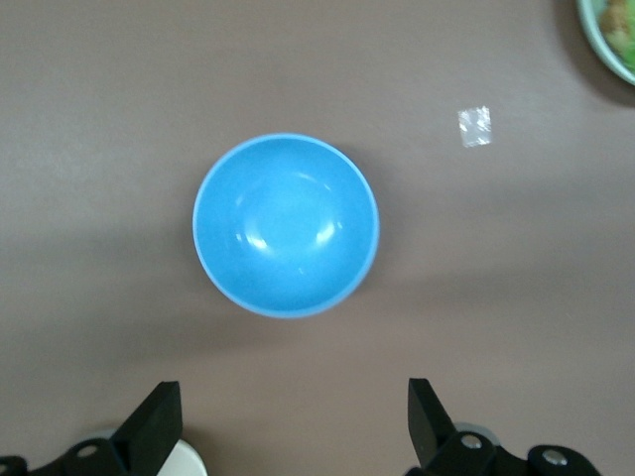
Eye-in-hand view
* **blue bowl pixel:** (286, 226)
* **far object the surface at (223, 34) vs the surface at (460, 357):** surface at (460, 357)
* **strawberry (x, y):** not visible
